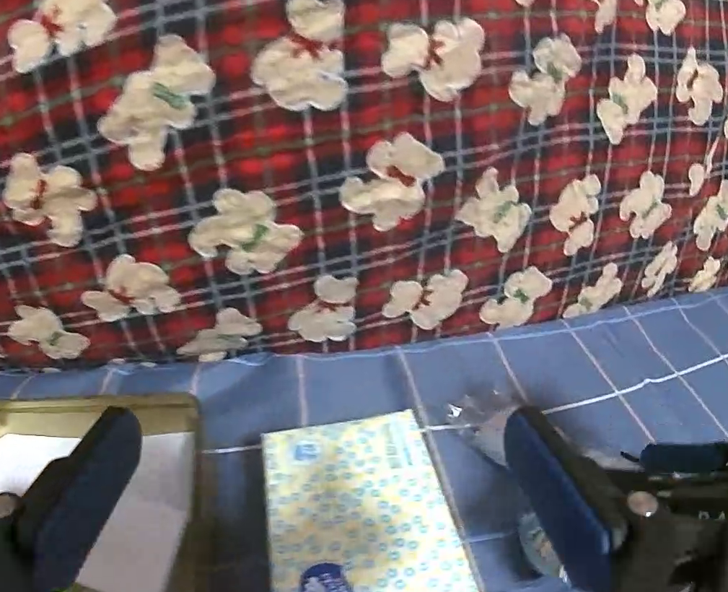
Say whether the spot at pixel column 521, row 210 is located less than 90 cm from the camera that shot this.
Yes.
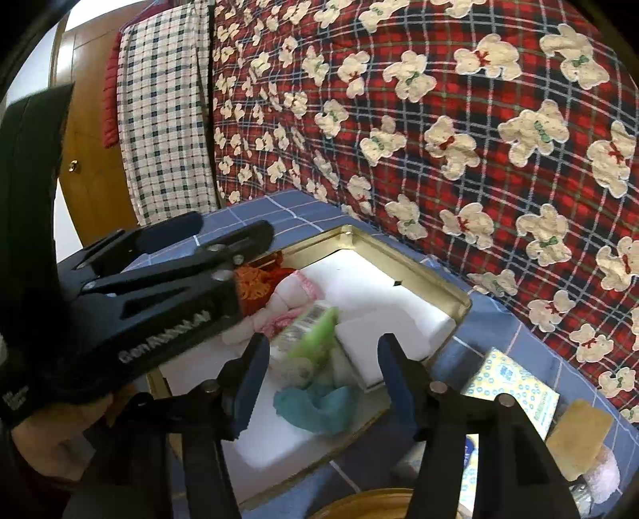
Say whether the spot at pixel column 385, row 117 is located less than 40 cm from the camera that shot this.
Yes.
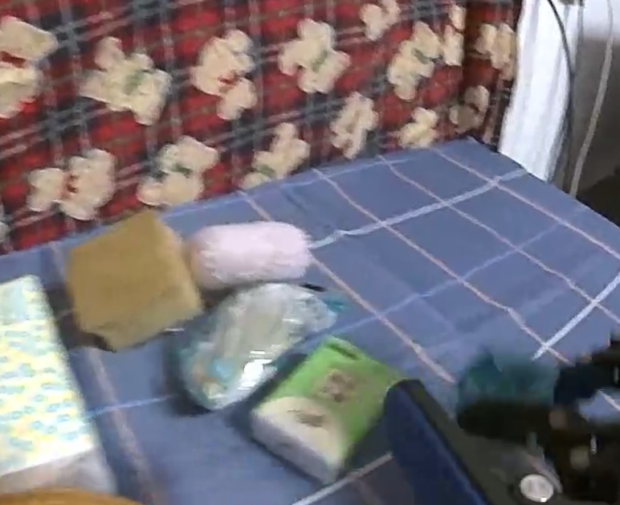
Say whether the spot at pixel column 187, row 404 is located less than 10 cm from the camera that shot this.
No.
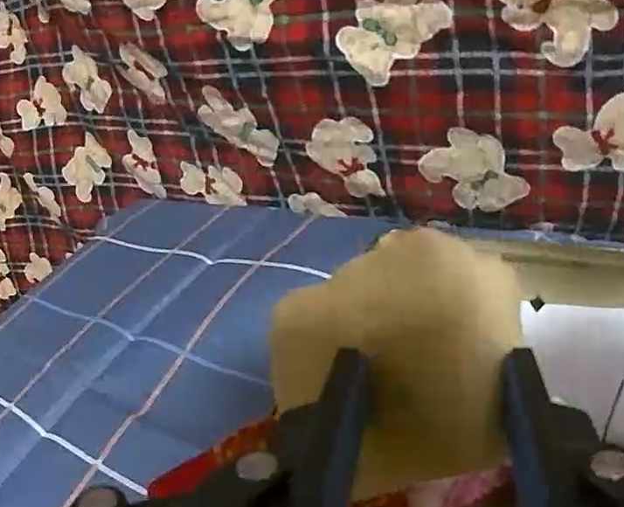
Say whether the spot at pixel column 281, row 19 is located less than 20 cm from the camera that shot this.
No.
